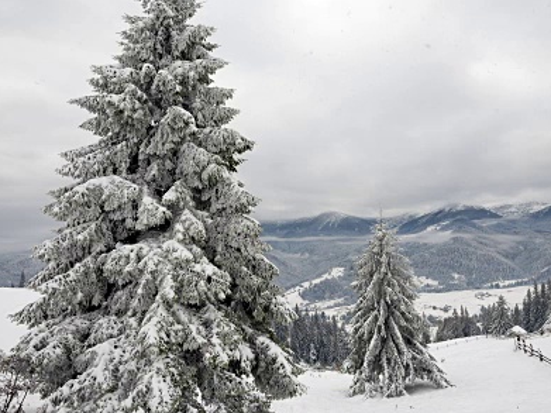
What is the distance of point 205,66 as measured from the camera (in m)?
12.5

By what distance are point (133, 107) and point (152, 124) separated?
43.9 inches

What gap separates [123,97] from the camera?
11.7m

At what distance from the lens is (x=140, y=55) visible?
13.0 metres

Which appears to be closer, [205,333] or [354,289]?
[205,333]

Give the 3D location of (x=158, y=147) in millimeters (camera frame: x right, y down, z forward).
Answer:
(-3236, -1651, 12146)

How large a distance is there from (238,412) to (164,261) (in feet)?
15.2

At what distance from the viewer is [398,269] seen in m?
28.9

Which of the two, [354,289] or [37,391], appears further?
[354,289]

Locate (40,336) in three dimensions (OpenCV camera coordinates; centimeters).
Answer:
(-580, 321, 1103)

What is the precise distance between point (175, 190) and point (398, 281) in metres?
21.3

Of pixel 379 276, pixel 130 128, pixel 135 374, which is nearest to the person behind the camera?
pixel 135 374

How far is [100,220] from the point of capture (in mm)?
11721

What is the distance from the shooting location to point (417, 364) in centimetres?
2793

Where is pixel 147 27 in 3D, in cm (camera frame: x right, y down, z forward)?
(-380, -535, 1302)

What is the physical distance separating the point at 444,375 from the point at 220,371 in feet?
74.6

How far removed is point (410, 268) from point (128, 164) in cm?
2179

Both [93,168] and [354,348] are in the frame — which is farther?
[354,348]

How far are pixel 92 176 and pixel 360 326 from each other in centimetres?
2261

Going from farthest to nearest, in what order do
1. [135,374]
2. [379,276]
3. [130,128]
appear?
[379,276], [130,128], [135,374]

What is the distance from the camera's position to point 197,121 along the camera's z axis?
1287 centimetres

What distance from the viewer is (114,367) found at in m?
10.5

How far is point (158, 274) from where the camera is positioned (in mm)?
10307
